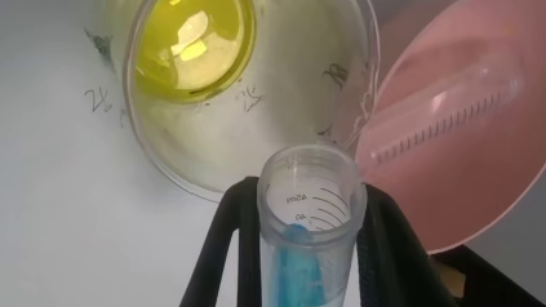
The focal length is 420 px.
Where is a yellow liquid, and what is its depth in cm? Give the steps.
Pixel: (195, 41)
Edges: (140, 39), (253, 39)
Apparent size = 253 - 140 = 113 px
True size ~ 5.6 cm
Depth = focal length * true size / apparent size = 420 * 5.6 / 113 = 20.8 cm
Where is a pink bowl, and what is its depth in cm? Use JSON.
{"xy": [460, 179], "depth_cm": 28.1}
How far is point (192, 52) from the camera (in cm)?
20.5
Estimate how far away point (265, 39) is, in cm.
22.0
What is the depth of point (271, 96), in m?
0.240
